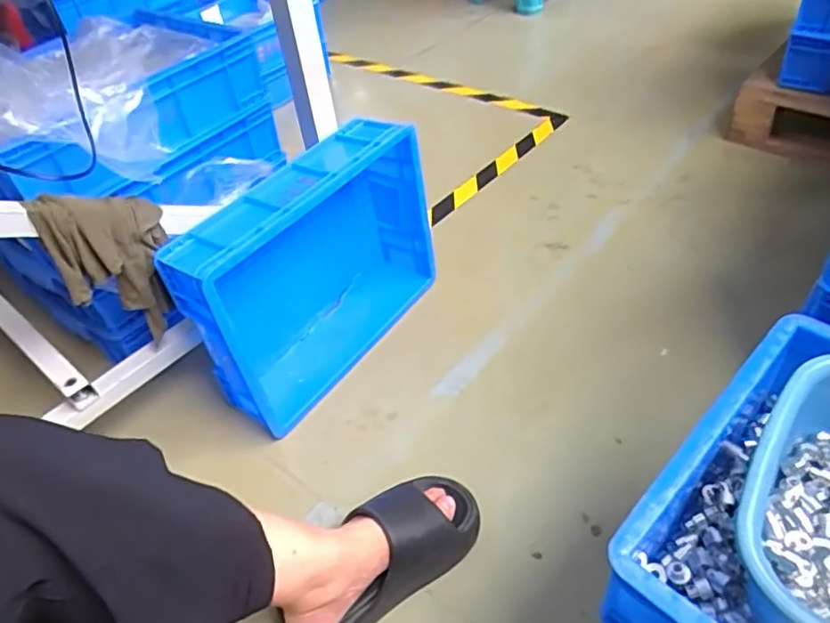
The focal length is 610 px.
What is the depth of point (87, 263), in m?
0.73
